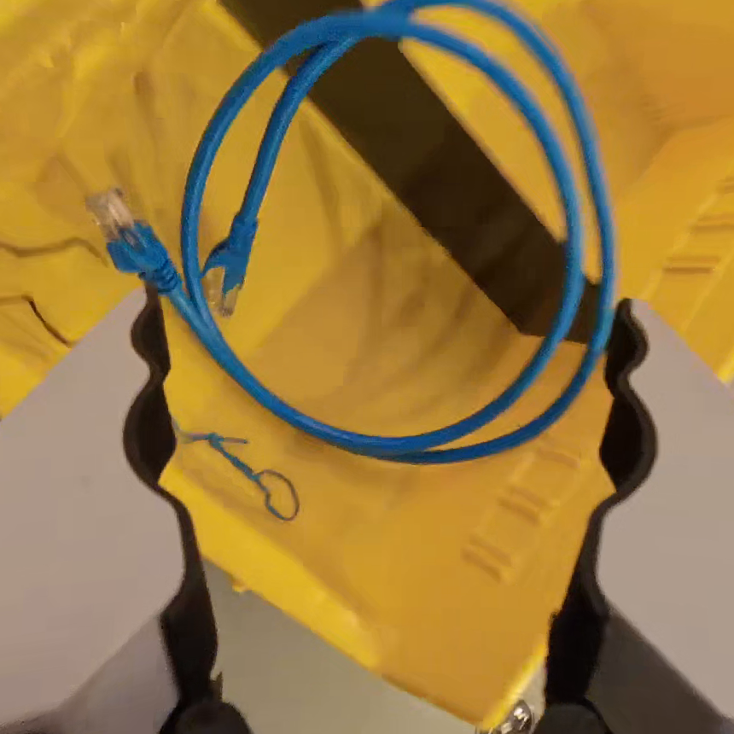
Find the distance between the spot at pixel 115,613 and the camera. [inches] ~3 in
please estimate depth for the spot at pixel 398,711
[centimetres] ~31 cm
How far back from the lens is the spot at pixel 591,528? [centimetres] ~8 cm
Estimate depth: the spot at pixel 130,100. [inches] ~9 in
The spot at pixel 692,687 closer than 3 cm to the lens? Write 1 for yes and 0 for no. 0
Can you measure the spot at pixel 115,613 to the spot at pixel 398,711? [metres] ~0.28 m
